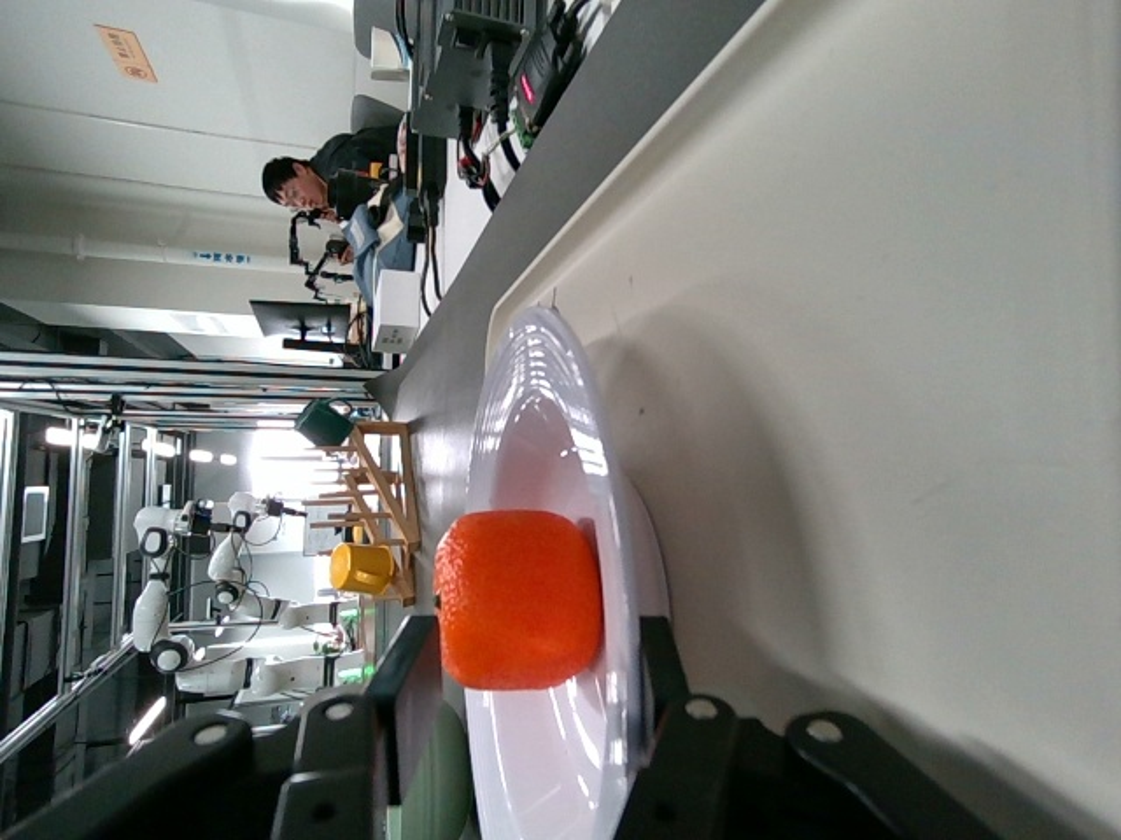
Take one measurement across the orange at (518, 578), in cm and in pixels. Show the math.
Actual size ≈ 6.1 cm
Opposite edges: (518, 510), (518, 688)
Size in pixels = 688 - 510 = 178 px
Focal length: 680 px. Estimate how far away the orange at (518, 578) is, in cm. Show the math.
Distance from the camera = focal length × actual size / size in pixels = 680 × 6.1 / 178 = 23.3 cm
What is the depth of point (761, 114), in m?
0.168
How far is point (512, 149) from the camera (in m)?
0.440
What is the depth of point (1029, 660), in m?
0.097
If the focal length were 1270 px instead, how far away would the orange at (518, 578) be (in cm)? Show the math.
Distance from the camera = focal length × actual size / size in pixels = 1270 × 6.1 / 178 = 43.5 cm
